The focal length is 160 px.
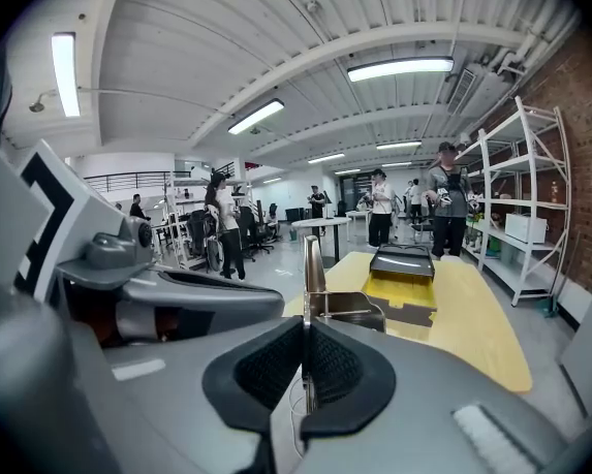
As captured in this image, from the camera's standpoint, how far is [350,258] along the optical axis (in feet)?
4.86

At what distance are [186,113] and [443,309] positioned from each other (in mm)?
7520

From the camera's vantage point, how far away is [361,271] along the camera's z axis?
1.22 m

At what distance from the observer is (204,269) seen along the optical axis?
5.72 metres

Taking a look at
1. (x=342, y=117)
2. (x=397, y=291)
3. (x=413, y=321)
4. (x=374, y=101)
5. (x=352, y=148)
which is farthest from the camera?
(x=352, y=148)

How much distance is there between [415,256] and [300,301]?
0.90 meters

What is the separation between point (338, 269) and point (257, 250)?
7092 millimetres

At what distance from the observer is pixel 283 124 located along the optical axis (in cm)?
618.2

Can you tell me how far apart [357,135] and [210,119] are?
744.2 cm

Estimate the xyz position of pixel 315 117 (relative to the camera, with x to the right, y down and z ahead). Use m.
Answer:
(0.789, -5.156, 5.759)

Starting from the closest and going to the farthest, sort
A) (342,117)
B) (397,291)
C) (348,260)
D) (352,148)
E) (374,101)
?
(397,291) < (348,260) < (374,101) < (342,117) < (352,148)

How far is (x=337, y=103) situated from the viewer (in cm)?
478.6

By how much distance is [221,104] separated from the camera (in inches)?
162.24

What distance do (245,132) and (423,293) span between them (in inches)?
328.41

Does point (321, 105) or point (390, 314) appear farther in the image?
point (321, 105)

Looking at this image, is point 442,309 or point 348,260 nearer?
point 442,309

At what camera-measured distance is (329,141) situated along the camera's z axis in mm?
8485

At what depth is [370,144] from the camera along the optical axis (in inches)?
343.41

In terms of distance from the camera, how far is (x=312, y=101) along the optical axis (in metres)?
4.67

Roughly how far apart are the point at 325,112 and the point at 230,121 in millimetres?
3859

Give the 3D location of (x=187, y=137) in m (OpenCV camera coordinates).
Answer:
(-4.930, -4.476, 5.643)

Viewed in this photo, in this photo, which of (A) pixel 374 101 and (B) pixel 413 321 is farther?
(A) pixel 374 101

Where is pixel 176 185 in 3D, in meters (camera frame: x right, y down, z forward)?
(-4.938, -2.132, 5.449)
